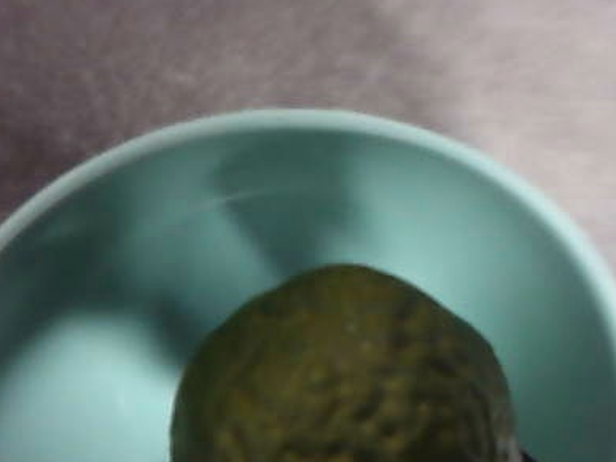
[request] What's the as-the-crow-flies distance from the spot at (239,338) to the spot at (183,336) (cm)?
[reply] It comes to 8.4 centimetres.
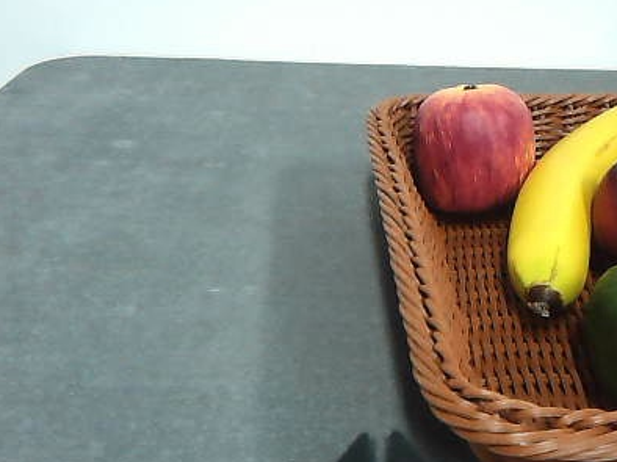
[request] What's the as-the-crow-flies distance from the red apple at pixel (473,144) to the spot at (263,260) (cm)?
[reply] It comes to 12.9 centimetres.
